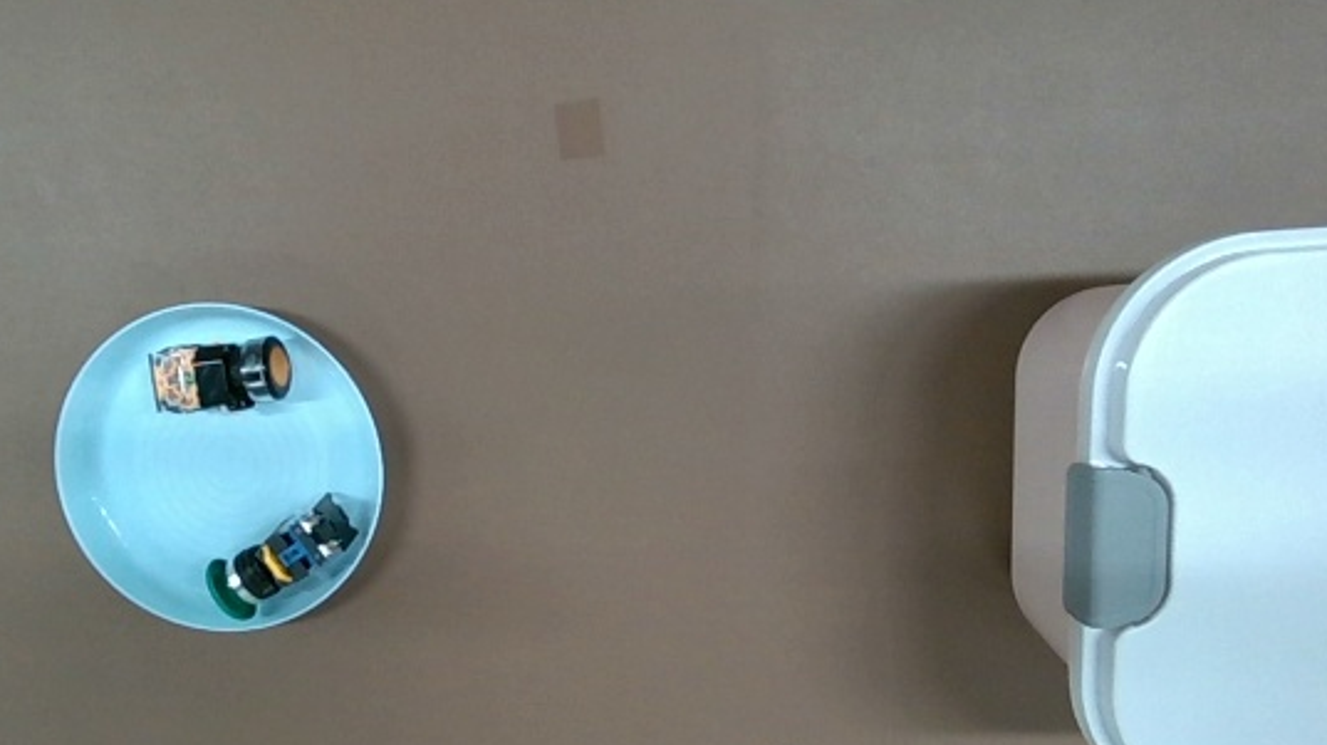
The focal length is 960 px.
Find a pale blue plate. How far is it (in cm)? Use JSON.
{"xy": [164, 493], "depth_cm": 54.7}
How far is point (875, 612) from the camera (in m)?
0.54
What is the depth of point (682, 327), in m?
0.52
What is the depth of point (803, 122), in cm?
50.2
